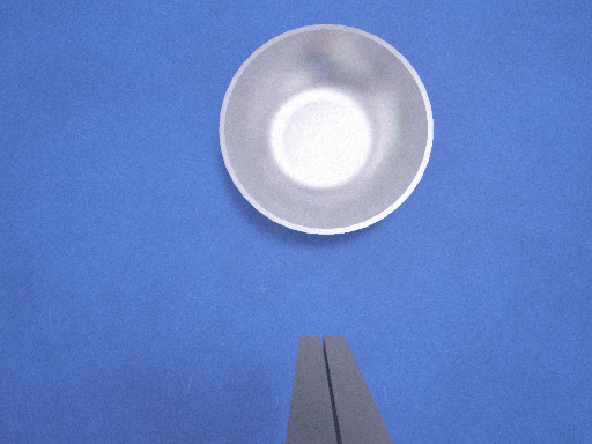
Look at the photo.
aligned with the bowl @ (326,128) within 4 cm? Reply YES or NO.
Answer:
NO
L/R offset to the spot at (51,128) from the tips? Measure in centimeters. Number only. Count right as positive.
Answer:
-17.4
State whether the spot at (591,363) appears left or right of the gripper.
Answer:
right
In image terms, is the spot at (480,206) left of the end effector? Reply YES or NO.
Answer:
NO
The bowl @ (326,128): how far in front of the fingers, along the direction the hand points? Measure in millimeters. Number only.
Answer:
139
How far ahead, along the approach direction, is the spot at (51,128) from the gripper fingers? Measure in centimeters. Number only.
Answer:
15.0
